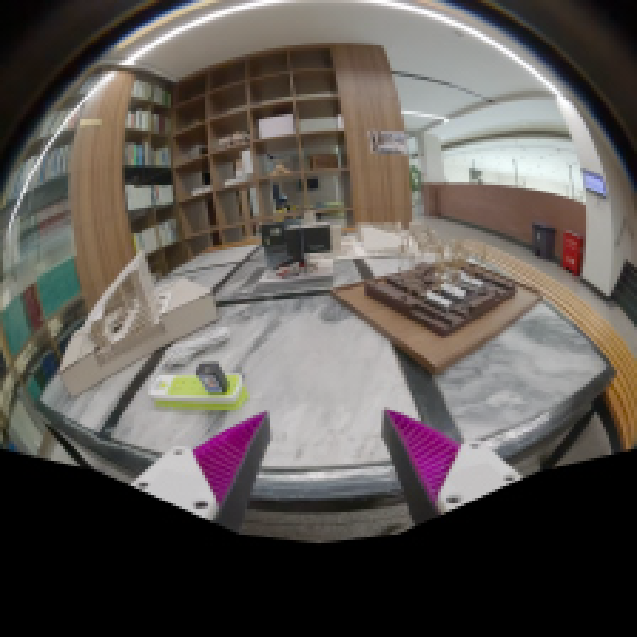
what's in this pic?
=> A fisheye view of a marble-look table with architectural-style models on it, in a room lined with wooden bookshelves.
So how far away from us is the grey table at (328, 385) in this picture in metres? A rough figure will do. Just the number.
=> 0.4
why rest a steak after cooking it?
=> Resting lets the juices settle so less runs out when you cut it.
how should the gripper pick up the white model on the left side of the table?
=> Grip it by its solid base with light force, since the thin upright parts look fragile.
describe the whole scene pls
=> Two gripper fingers with magenta ribbed pads reach toward a grey and white marble-patterned table. On it are a pale model on the left, a green and white item with a small dark object on top, and a dark brown model on a wooden board on the right. Tall wooden shelves, some with books, stand behind, and a red bin-like object is off to the right.
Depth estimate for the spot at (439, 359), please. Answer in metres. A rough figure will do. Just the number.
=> 0.4
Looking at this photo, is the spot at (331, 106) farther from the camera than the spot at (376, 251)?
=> yes
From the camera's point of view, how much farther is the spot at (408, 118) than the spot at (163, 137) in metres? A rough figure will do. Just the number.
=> 2.6
